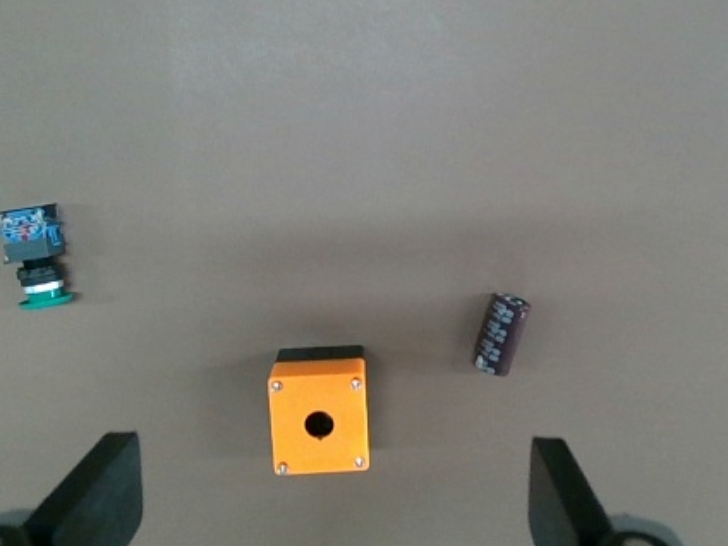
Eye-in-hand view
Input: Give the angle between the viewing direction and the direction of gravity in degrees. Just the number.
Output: 14
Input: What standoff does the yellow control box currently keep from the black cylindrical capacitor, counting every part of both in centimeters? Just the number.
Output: 9
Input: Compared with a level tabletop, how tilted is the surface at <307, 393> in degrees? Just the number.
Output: 4
